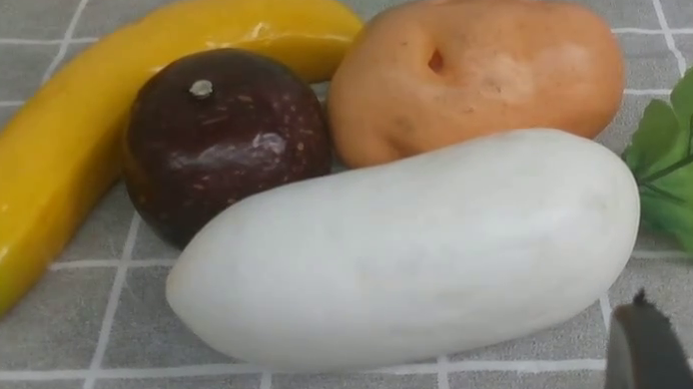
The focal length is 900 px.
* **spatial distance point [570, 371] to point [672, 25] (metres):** 0.18
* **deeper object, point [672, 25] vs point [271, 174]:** point [672, 25]
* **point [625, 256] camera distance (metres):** 0.24
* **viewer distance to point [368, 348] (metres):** 0.23
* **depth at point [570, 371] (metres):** 0.25
